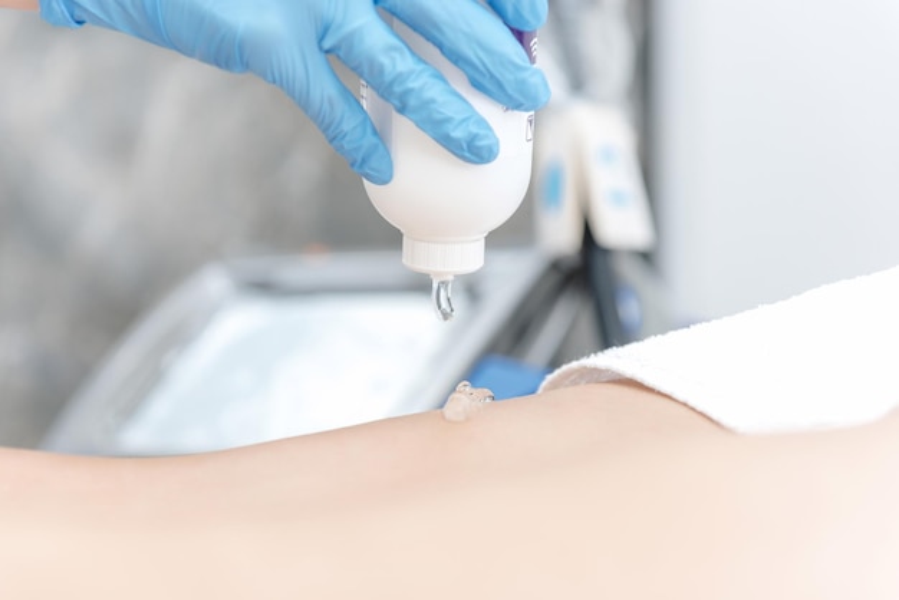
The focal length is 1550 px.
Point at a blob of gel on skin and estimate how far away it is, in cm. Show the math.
Pixel: (466, 402)
Edge pixels: (444, 415), (488, 389)
Size in the image = √((488 − 444)² + (415 − 389)²) = 51 px
Physical size ≈ 2.0 cm
Distance = focal length × physical size ÷ size in the image = 1550 × 2.0 ÷ 51 = 60.8 cm
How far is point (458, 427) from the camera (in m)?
0.592
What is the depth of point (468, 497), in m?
0.543
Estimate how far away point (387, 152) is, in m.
0.630
